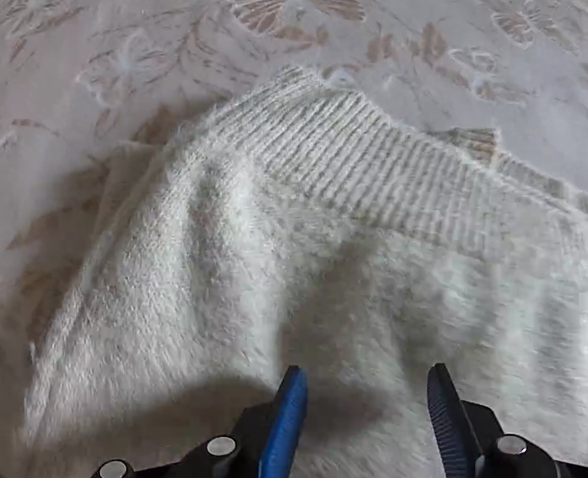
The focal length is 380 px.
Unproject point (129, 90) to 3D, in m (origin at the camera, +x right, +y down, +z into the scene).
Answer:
(-0.105, -0.092, 0.208)

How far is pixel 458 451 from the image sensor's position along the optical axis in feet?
0.237

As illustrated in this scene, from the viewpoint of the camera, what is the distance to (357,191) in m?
0.160

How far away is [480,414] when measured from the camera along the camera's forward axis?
8.0 centimetres

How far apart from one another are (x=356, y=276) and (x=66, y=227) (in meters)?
0.143

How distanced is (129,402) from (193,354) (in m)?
0.030

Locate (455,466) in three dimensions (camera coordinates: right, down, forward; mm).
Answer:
(37, 55, 74)

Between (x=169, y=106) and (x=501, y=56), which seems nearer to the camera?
(x=169, y=106)

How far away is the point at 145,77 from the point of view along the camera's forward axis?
21.3 centimetres

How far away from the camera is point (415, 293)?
0.141 meters

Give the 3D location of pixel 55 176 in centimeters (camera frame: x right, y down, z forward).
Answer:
(-13.4, -3.7, 17.8)

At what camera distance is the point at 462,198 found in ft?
0.546

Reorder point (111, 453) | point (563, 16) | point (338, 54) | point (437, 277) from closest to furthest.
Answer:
point (111, 453), point (437, 277), point (338, 54), point (563, 16)

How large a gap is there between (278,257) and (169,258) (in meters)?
0.042

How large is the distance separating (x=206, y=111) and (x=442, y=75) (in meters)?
0.166

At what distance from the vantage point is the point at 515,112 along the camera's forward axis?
0.782 ft

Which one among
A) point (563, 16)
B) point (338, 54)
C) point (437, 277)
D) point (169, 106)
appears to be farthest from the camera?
point (563, 16)

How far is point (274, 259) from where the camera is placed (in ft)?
0.471

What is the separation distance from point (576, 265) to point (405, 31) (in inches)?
8.61

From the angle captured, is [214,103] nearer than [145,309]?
No

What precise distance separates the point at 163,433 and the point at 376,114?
171mm

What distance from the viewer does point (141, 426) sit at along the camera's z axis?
0.373 ft

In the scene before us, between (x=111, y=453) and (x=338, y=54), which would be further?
(x=338, y=54)
